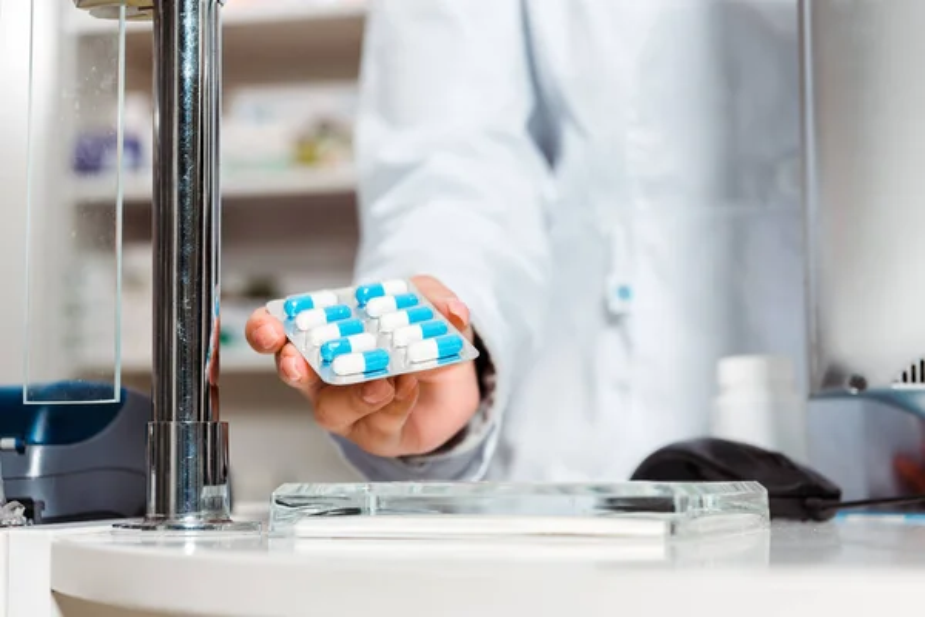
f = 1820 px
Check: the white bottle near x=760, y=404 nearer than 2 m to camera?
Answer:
yep
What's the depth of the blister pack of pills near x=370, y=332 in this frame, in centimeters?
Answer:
Roughly 75.1 cm.
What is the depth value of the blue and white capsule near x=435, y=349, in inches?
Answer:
Around 28.6 in.
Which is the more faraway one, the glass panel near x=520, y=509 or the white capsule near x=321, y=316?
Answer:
the white capsule
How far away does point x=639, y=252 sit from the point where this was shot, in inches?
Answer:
54.1 in.
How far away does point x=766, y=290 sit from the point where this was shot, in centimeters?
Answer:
135.6 cm, roughly.
